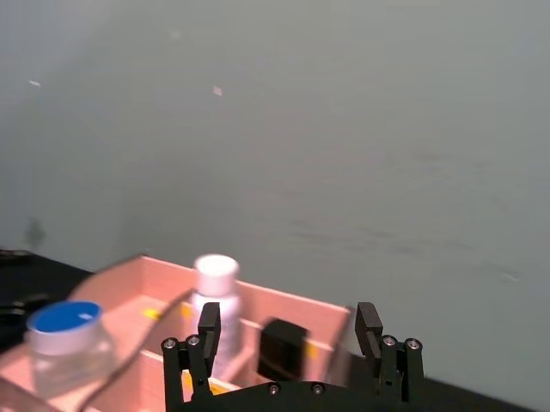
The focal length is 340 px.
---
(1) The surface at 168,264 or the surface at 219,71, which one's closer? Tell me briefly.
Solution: Closer: the surface at 168,264
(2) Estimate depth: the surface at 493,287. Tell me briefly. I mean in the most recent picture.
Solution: 404 mm or so.
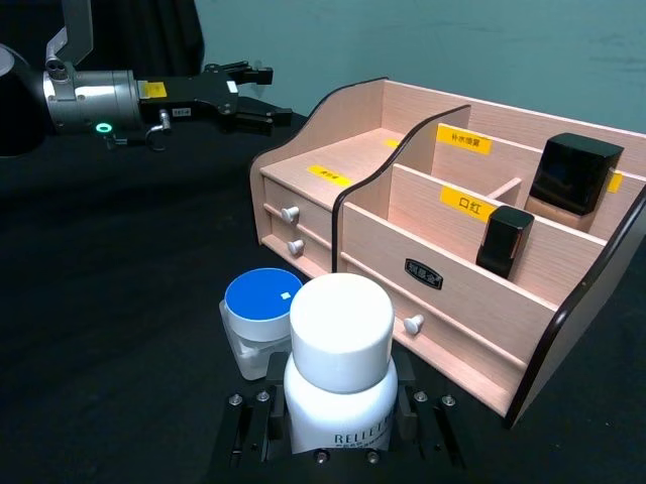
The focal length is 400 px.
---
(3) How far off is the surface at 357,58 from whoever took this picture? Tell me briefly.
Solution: Close to 632 mm.
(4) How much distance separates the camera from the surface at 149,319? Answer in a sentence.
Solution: It's about 330 mm away.
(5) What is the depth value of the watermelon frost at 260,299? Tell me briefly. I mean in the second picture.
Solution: 266 mm from the camera.
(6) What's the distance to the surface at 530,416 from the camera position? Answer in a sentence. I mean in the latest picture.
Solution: It's about 255 mm away.
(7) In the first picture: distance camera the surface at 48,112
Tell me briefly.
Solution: About 673 mm.
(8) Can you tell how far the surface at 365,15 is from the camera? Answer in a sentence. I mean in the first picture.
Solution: Its depth is about 408 mm.
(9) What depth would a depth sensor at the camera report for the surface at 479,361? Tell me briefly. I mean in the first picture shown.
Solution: 426 mm.
